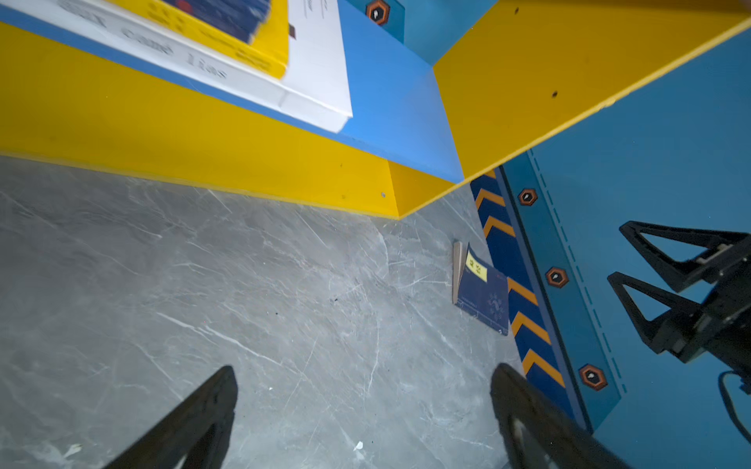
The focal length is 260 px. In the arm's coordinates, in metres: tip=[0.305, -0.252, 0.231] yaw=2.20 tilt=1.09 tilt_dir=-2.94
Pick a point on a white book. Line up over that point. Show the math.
White book: pixel (309, 95)
Spot straight below the gripper: (215, 379)
Gap right in the image ≈ -0.016 m (as if seen from straight overhead; perspective puts the point's pixel right of the landing spot)
Gap up in the image ≈ 0.176 m
Image right, in the arm's axes = (cos(yaw), sin(yaw)) = (cos(2.20), sin(2.20)) = (-0.589, 0.808)
Image up, in the arm's axes = (-sin(yaw), cos(yaw)) = (-0.808, -0.589)
Move = gap right * image right + gap up * image up = -0.016 * (-0.589, 0.808) + 0.176 * (-0.808, -0.589) = (-0.133, -0.117) m
Target = tip + move = (0.305, -0.252) + (-0.133, -0.117) = (0.172, -0.369) m
Length of the move = sqrt((-0.133)^2 + (-0.117)^2) = 0.177 m
Lined up already (within 0.02 m)? 0.177 >= 0.02, so no
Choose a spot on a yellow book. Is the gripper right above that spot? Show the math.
Yellow book: pixel (264, 54)
Spot straight below the gripper: (215, 379)
Gap right in the image ≈ -0.052 m (as if seen from straight overhead; perspective puts the point's pixel right of the landing spot)
Gap up in the image ≈ 0.169 m
Image right, in the arm's axes = (cos(yaw), sin(yaw)) = (cos(2.20), sin(2.20)) = (-0.589, 0.808)
Image up, in the arm's axes = (-sin(yaw), cos(yaw)) = (-0.808, -0.589)
Move = gap right * image right + gap up * image up = -0.052 * (-0.589, 0.808) + 0.169 * (-0.808, -0.589) = (-0.106, -0.142) m
Target = tip + move = (0.305, -0.252) + (-0.106, -0.142) = (0.199, -0.394) m
Length of the move = sqrt((-0.106)^2 + (-0.142)^2) = 0.177 m
Lined up (within 0.02 m)? 0.177 >= 0.02, so no
